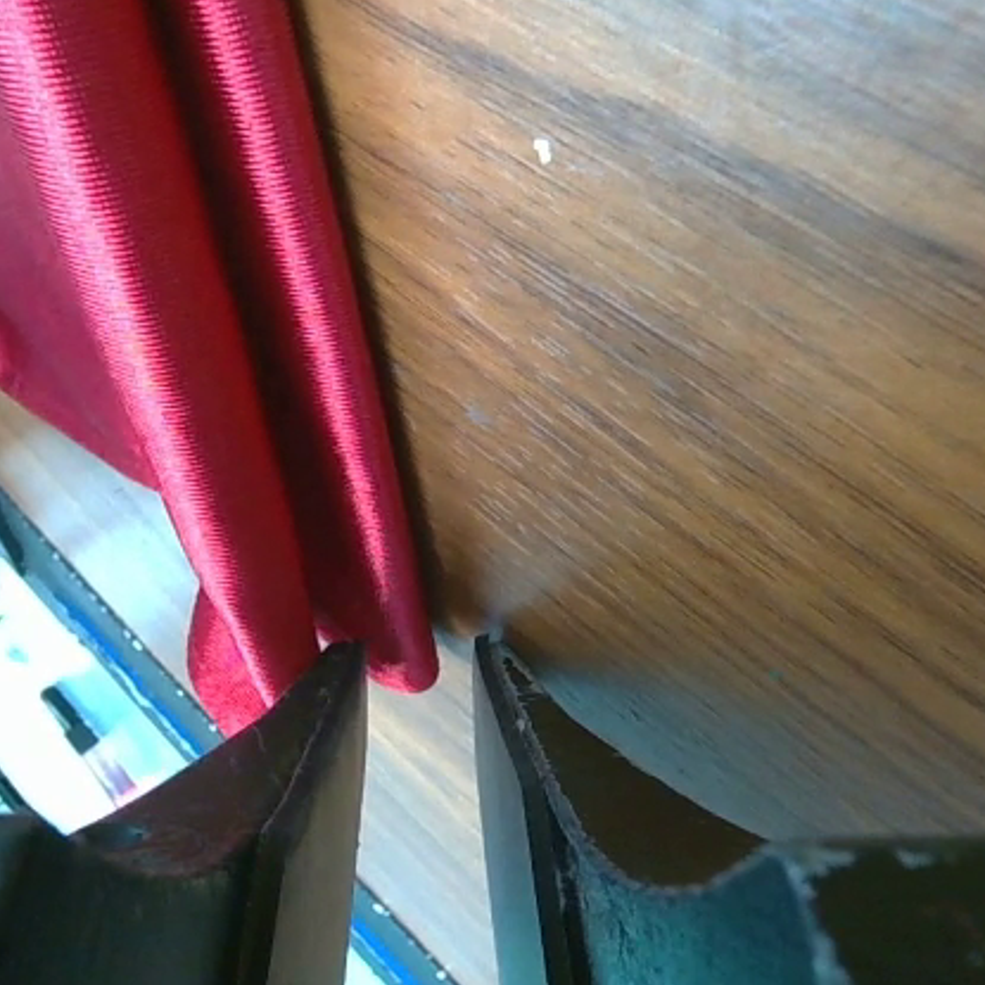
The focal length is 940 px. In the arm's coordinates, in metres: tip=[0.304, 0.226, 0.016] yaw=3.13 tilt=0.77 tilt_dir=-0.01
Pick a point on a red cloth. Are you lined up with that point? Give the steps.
Red cloth: at (84, 138)
Where the gripper would land if lowered straight down: (432, 644)
Gap right in the image ≈ -0.035 m
Gap up in the image ≈ 0.079 m
Image right, in the arm's axes = (cos(yaw), sin(yaw)) = (cos(3.13), sin(3.13)) = (-1.000, 0.012)
Image up, in the arm's axes = (-sin(yaw), cos(yaw)) = (-0.012, -1.000)
Move = gap right × image right + gap up × image up = -0.035 × (-1.000, 0.012) + 0.079 × (-0.012, -1.000) = (0.034, -0.079) m
Goal = tip + move = (0.304, 0.226) + (0.034, -0.079) = (0.338, 0.147) m
Length of the move = √(0.034² + (-0.079)²) = 0.086 m
Lined up (within 0.02 m)? 0.086 ≥ 0.02, so no
